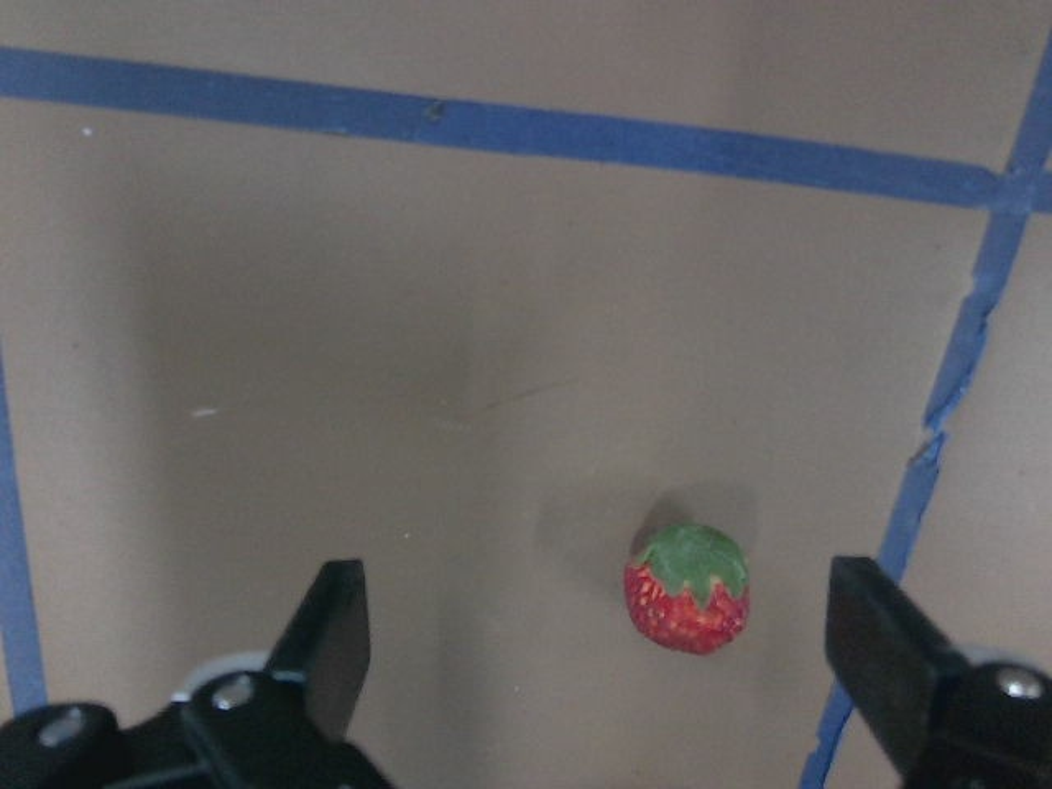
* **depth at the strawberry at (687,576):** 18.7 cm
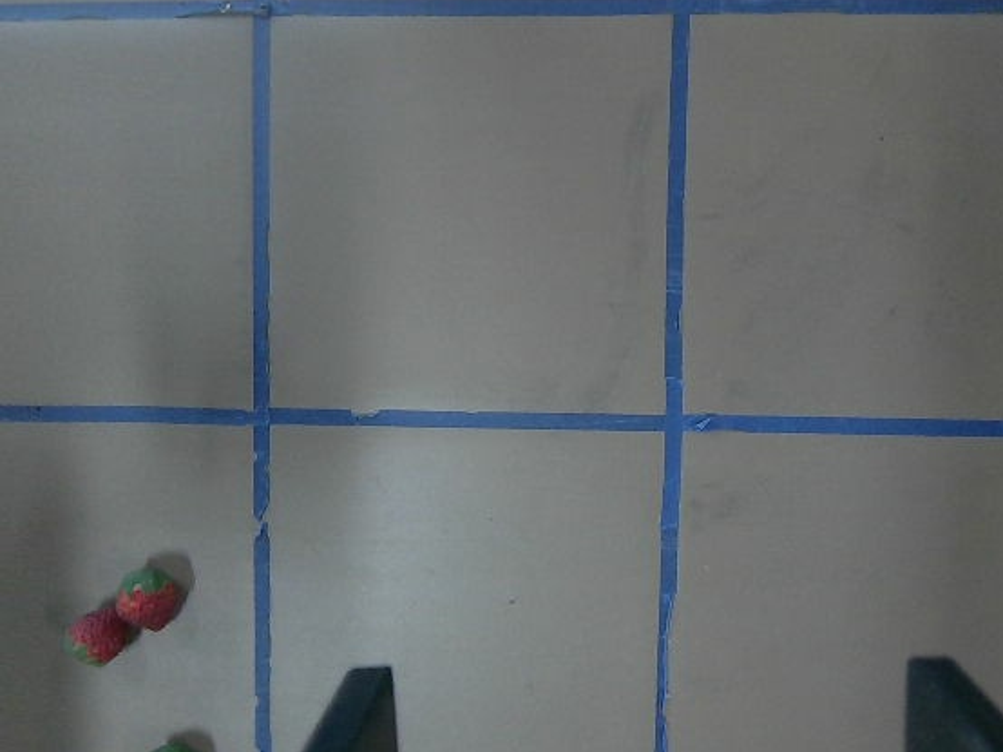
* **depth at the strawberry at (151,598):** 48.0 cm
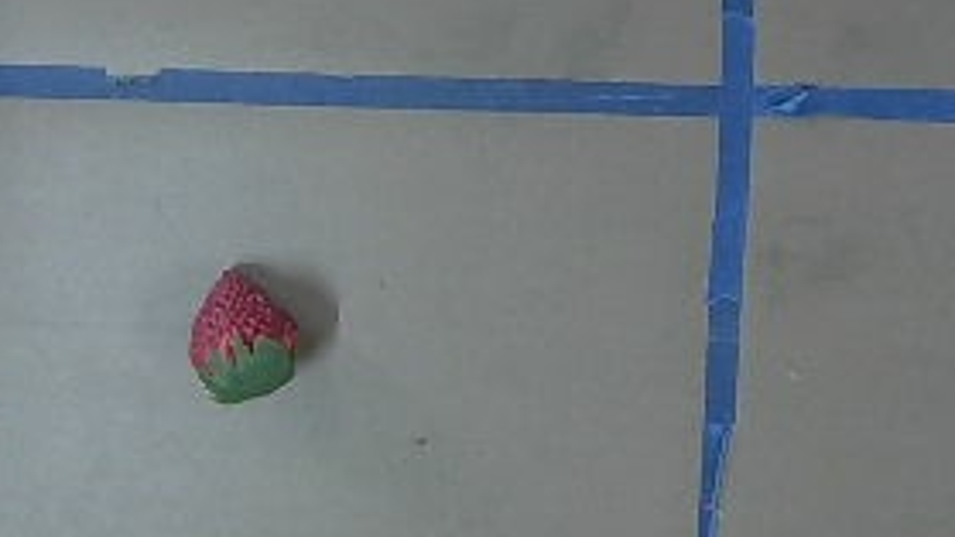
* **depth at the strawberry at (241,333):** 45.6 cm
